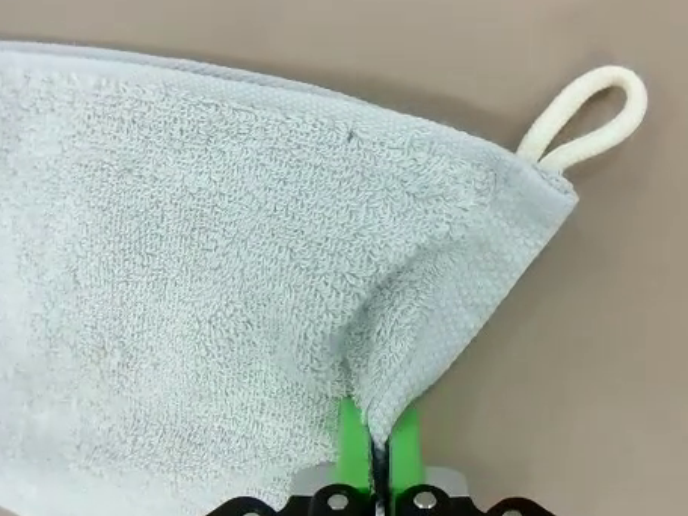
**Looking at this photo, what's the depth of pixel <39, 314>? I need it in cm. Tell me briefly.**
It's about 14.9 centimeters away.

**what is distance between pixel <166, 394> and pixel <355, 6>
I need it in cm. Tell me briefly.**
Roughly 11.6 centimeters in a straight line.

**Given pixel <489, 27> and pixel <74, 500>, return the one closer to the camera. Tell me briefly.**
It looks like pixel <489, 27> is nearer.

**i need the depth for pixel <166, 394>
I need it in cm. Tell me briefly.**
14.8 centimeters, roughly.

